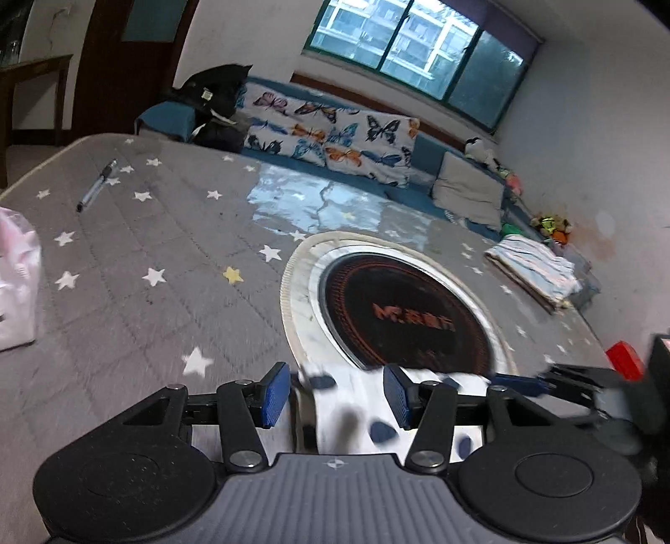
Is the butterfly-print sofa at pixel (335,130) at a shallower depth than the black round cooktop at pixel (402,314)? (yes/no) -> no
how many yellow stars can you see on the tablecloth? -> there's one yellow star.
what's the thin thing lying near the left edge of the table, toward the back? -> it's a pen or marker with a dark body.
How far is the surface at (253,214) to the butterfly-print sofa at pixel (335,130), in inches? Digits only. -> 61.1
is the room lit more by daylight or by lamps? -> mostly daylight
